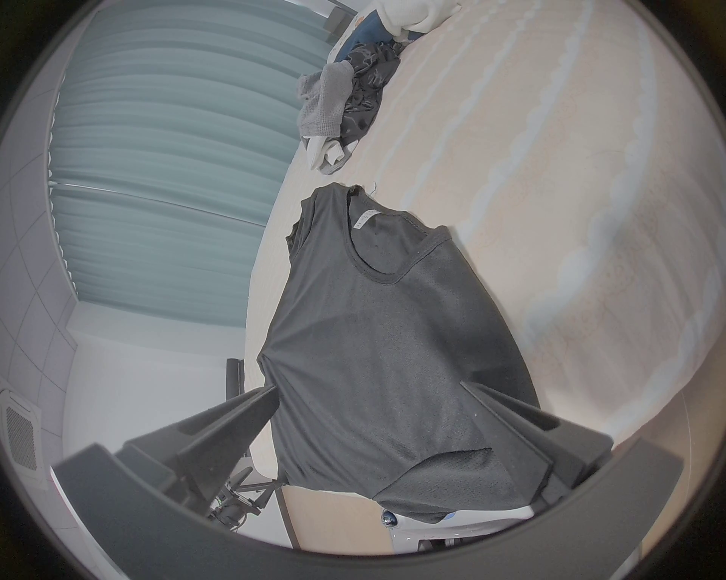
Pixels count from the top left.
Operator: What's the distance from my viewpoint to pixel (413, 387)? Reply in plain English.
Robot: I'd say 13.7 centimeters.
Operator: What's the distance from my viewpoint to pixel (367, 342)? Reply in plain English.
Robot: I'd say 19.2 centimeters.
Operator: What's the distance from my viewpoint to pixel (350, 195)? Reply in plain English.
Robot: I'd say 25.7 centimeters.
